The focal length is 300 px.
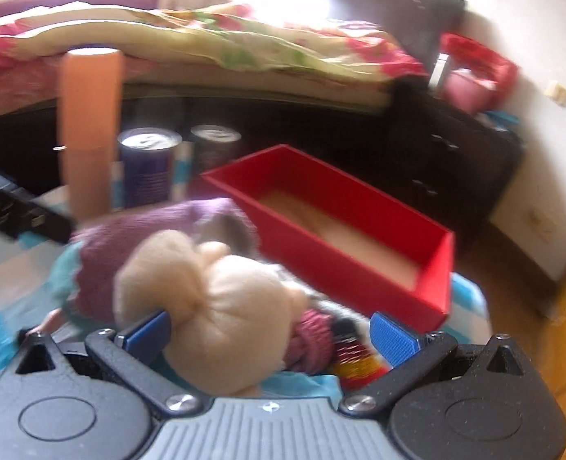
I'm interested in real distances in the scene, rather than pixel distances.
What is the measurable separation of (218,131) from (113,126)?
0.142 m

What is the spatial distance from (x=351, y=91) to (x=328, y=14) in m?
0.955

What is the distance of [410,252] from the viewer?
41.3 cm

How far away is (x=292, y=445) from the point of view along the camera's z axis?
42 mm

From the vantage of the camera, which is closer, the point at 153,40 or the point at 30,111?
the point at 30,111

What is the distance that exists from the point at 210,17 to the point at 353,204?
30.58 inches

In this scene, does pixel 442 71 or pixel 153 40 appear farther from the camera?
pixel 442 71

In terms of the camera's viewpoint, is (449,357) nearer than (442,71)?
Yes

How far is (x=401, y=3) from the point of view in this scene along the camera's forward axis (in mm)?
1114

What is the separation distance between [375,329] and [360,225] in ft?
1.076

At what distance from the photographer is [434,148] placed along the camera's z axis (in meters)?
0.966

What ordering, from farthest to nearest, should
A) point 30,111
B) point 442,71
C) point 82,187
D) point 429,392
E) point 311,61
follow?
point 442,71
point 311,61
point 30,111
point 82,187
point 429,392

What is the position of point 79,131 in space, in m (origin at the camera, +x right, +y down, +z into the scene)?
(-0.182, -0.091, 0.222)

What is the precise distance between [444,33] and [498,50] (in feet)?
0.880

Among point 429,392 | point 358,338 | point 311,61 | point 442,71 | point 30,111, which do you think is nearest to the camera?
point 429,392

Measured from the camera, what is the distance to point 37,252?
23.1 cm

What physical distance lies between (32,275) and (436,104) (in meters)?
1.163

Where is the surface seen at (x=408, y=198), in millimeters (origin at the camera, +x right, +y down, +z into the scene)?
(482, -122, 1100)

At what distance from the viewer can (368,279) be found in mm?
268

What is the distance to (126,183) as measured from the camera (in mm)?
256

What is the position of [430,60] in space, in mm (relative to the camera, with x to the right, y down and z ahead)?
(656, -754, 1084)

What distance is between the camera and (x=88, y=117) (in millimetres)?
217

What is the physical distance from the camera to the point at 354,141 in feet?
3.552
